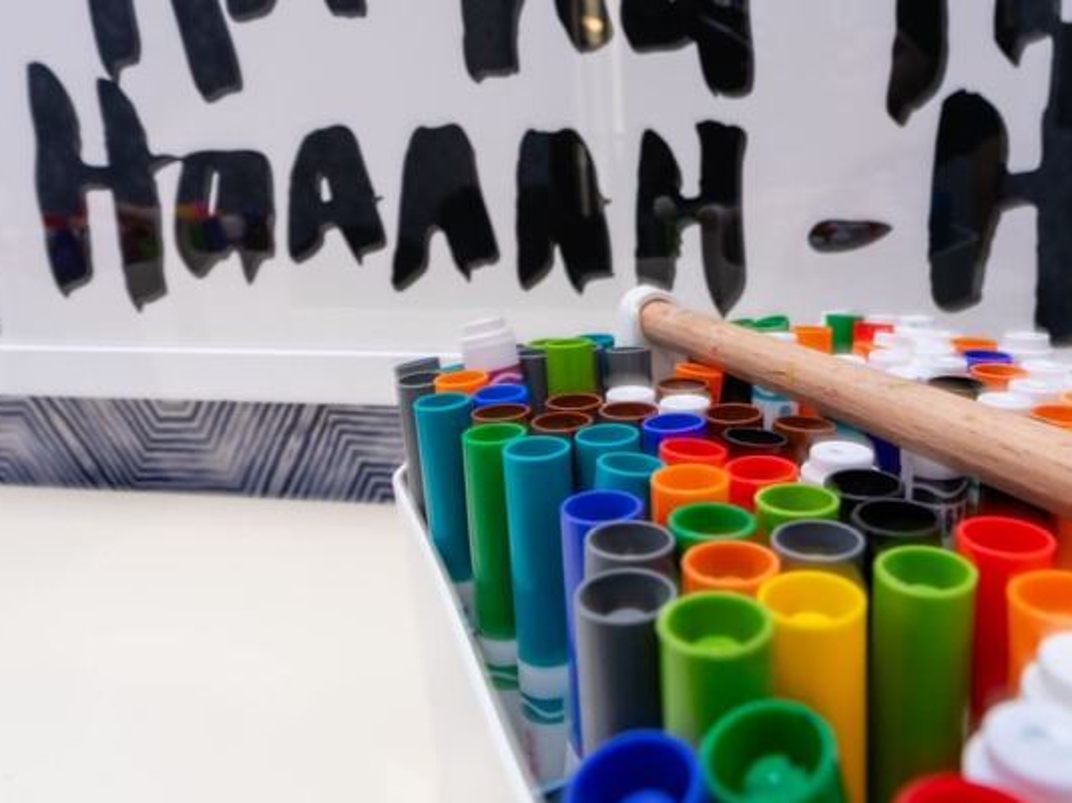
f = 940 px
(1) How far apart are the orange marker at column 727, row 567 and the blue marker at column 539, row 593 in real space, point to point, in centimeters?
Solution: 5.7 centimeters
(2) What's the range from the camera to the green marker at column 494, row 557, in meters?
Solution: 0.212 meters
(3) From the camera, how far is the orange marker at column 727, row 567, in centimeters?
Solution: 15.1 centimeters
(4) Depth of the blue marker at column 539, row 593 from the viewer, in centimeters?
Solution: 19.6 centimeters
